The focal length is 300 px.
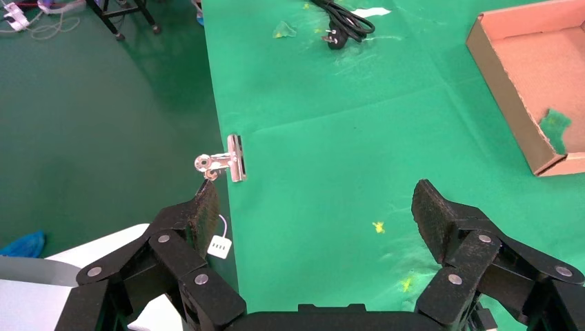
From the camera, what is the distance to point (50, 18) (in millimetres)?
1934

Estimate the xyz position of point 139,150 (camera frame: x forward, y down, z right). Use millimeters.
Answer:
(1417, -87, -735)

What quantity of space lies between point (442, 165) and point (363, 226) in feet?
0.437

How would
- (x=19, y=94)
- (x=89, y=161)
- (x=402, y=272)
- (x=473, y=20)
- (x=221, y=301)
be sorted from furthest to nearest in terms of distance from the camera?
(x=19, y=94) > (x=89, y=161) > (x=473, y=20) > (x=402, y=272) > (x=221, y=301)

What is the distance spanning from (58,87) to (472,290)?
6.992 feet

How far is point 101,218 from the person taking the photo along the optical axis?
1283mm

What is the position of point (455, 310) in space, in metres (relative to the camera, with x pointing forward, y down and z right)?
(0.069, 0.033, 0.037)

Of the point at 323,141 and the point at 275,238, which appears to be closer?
the point at 275,238

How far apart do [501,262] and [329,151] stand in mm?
322

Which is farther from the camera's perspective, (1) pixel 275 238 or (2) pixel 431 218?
(1) pixel 275 238

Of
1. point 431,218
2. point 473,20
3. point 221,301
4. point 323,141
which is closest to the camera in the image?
point 221,301

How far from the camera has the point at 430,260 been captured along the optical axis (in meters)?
0.336

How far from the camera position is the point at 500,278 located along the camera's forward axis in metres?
0.095

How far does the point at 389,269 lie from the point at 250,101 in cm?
30.8

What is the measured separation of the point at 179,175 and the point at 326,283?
1.147 meters

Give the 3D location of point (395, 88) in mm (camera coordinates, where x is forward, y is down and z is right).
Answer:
(449, -120, 151)

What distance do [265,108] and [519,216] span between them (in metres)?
0.355

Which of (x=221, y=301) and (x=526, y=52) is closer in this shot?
(x=221, y=301)

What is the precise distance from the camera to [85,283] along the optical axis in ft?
0.269

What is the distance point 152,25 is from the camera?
69.77 inches

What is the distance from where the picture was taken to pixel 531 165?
1.206 feet

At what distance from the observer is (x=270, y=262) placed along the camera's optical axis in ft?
1.158

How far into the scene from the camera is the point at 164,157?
4.548 ft
